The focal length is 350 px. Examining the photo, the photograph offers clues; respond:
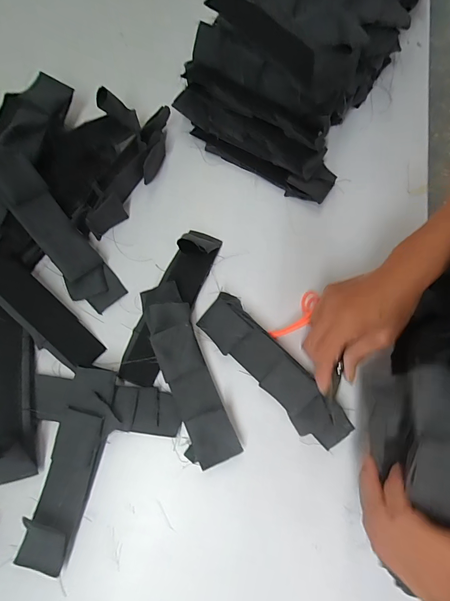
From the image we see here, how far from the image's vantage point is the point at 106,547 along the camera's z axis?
35.6cm

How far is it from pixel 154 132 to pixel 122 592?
0.509 m

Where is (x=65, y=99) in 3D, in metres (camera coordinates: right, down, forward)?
(-0.213, -0.268, 0.472)

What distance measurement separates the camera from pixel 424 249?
1.004 ft

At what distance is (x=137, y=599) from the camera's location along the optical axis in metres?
0.349

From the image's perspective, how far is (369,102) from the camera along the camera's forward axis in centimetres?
49.3

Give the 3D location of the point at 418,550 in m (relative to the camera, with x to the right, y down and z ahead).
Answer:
(0.127, 0.164, 0.232)

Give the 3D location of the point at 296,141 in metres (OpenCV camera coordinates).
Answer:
(0.090, -0.200, 0.445)

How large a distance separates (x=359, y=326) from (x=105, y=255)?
309 mm

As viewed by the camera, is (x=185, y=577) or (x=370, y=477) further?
(x=185, y=577)

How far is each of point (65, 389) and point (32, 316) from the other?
92 millimetres

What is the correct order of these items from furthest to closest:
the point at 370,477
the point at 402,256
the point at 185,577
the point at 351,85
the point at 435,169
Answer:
the point at 435,169 > the point at 351,85 > the point at 185,577 > the point at 402,256 > the point at 370,477

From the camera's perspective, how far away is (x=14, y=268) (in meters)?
0.408

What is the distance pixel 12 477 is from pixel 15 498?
0.091 feet

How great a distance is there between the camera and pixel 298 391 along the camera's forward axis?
37.8 cm

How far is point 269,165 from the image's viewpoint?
1.502 ft

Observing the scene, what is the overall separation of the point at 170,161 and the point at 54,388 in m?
0.323

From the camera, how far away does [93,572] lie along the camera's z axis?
35.2 cm

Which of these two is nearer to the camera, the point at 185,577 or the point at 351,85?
the point at 185,577

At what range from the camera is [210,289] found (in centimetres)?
42.7

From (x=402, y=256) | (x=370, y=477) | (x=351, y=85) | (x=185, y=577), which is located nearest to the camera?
(x=370, y=477)

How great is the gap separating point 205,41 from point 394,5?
0.228 meters

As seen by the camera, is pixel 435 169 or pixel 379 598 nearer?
pixel 379 598
